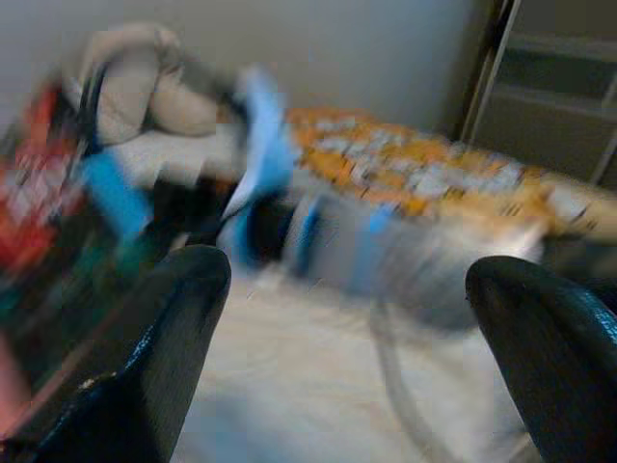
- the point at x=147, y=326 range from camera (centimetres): 6.4
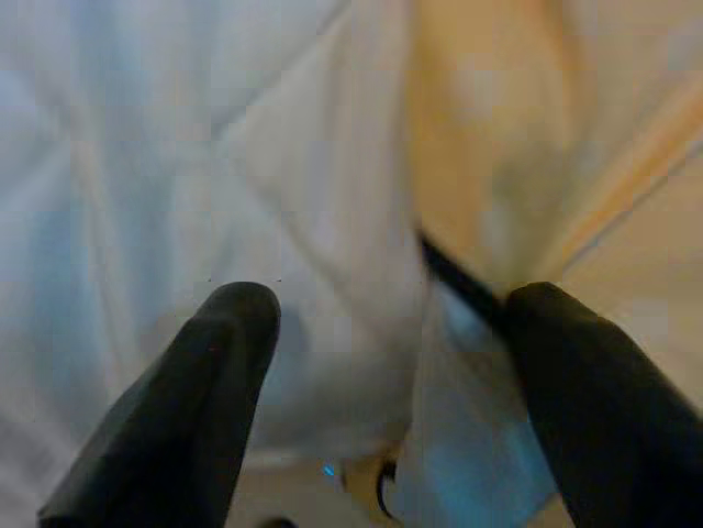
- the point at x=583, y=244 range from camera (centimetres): 10.3
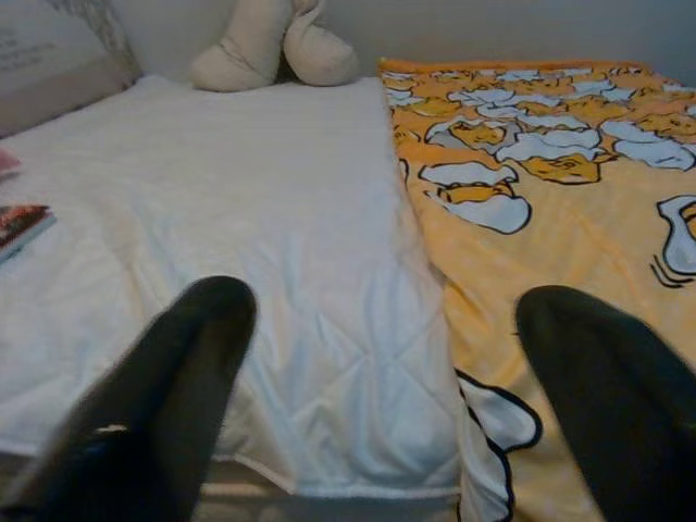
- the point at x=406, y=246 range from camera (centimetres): 51.0
